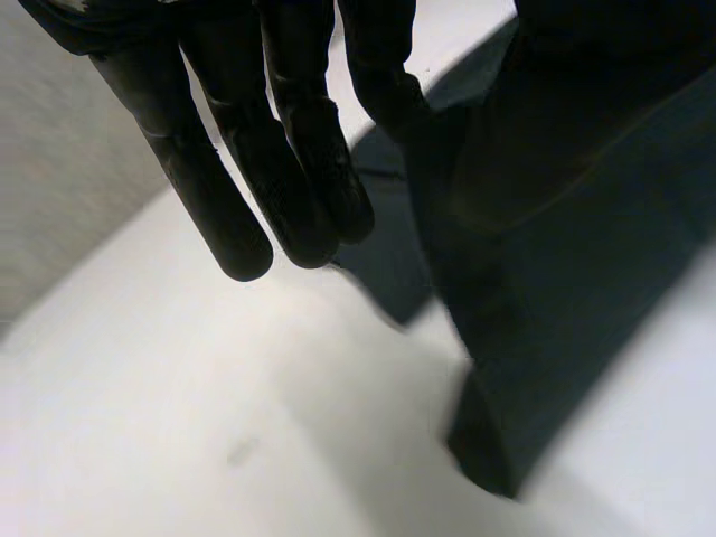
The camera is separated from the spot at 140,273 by 58.2 centimeters.
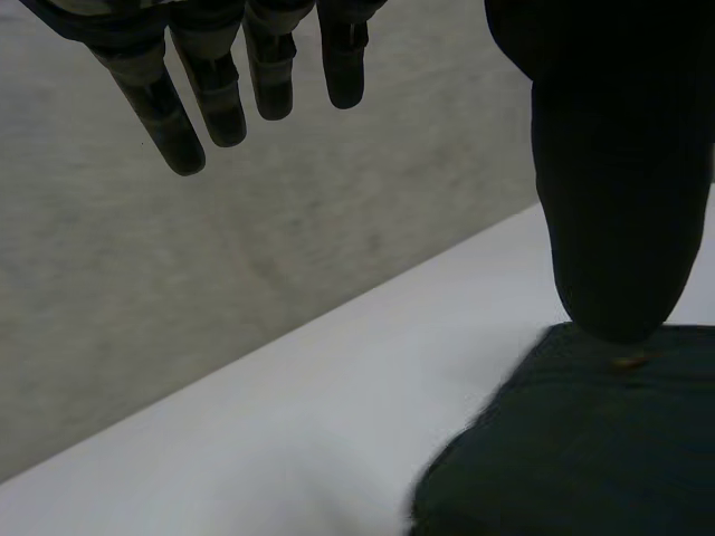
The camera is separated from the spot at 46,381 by 53.4 centimeters.
